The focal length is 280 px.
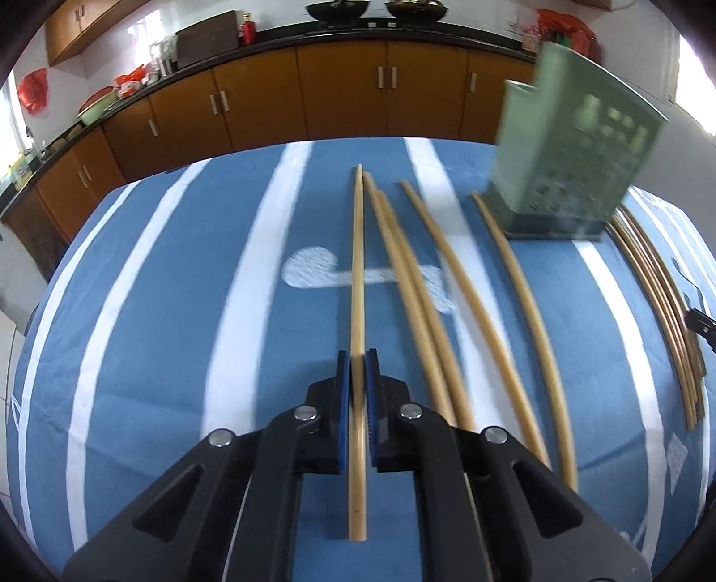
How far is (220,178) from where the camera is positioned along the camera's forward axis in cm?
24.6

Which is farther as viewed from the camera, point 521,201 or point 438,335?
point 521,201

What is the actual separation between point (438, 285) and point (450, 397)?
67mm

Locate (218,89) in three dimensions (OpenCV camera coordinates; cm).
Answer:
(-62.6, -91.5, 87.1)

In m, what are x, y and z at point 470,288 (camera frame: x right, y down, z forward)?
(0.066, -0.002, 0.151)

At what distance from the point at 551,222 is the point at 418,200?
0.11 meters

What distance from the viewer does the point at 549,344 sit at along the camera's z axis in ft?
0.43

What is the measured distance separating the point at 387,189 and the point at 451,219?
0.06 m

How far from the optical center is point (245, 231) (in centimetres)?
19.3

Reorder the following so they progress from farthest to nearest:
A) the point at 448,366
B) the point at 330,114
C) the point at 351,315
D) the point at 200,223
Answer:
the point at 330,114 > the point at 200,223 > the point at 351,315 > the point at 448,366

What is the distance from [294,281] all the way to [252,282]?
0.091 ft

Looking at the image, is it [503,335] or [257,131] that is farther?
[257,131]

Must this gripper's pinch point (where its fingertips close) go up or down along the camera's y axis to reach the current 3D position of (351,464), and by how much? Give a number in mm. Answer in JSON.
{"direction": "down", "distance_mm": 38}

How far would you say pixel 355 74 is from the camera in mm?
918

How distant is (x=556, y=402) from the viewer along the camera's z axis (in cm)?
10.6

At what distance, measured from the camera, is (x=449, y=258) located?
0.547ft

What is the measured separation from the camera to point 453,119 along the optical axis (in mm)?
1107

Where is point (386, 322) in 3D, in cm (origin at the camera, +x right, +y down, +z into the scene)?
(1.6, 1.6, 14.5)

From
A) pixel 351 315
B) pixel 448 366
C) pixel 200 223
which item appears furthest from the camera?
pixel 200 223

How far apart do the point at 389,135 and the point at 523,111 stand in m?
1.25

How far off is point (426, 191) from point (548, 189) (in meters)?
0.10

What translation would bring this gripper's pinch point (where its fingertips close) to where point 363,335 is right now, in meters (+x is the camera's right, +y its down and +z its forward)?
(0.003, -0.013, 0.006)

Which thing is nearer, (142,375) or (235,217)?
(142,375)

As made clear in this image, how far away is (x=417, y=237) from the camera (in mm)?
182

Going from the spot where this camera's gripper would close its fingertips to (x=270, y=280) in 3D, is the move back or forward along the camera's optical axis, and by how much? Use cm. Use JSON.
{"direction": "forward", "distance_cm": 3.4}

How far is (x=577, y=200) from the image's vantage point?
0.15m

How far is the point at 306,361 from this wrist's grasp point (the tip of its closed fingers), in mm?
25
